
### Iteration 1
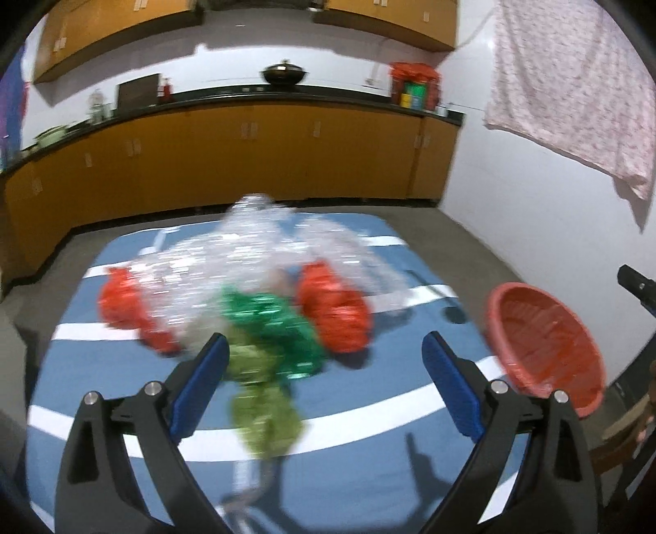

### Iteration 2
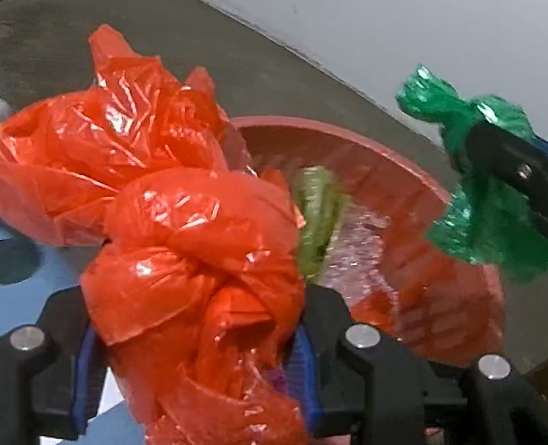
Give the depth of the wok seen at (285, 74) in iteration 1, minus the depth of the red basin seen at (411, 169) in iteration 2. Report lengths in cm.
83.8 centimetres.
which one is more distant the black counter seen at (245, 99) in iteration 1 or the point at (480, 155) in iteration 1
The point at (480, 155) in iteration 1.
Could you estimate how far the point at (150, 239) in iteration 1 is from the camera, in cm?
About 35.9 centimetres.
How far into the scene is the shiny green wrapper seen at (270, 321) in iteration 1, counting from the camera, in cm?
About 18.2 centimetres.
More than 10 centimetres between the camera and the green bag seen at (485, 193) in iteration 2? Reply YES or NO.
YES.
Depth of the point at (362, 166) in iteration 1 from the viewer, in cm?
About 159.2 centimetres.
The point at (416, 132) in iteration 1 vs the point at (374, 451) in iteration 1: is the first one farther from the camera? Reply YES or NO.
YES.
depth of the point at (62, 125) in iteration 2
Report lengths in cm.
About 9.9 centimetres.
